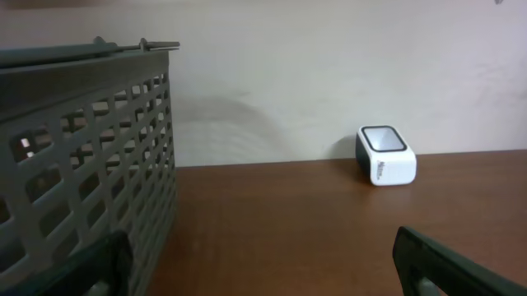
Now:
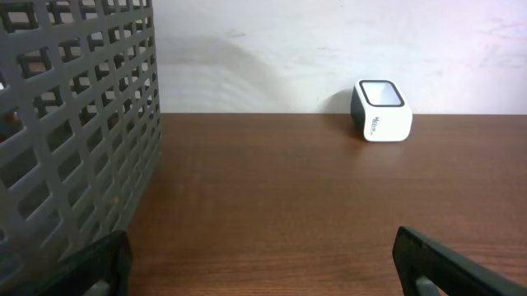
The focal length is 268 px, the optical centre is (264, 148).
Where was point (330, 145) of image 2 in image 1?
[338, 191]
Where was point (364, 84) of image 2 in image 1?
[366, 130]
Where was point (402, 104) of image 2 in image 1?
[404, 147]
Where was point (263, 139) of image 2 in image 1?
[273, 189]
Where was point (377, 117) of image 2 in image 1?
[382, 162]
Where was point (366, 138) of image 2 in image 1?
[374, 183]
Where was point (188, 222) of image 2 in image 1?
[206, 280]
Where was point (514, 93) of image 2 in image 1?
[512, 129]
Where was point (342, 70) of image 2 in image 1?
[344, 118]
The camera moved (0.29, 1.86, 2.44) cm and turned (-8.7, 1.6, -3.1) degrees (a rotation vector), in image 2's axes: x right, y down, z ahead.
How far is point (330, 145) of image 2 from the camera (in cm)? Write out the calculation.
Same point in image 1: (338, 191)
Lens distortion: small
With the camera's turn undone = (338, 191) rotated by (8.7, -1.6, 3.1) degrees = (328, 153)
Disparity in y = 153 − 145 = 8 px, too small to triangulate
Estimated depth ≈ 50.3 cm
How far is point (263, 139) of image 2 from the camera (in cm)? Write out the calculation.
Same point in image 1: (273, 189)
Lens distortion: small
With the camera's turn undone = (273, 189) rotated by (8.7, -1.6, 3.1) degrees = (264, 148)
Disparity in y = 148 − 139 = 9 px, too small to triangulate
Estimated depth ≈ 51.9 cm
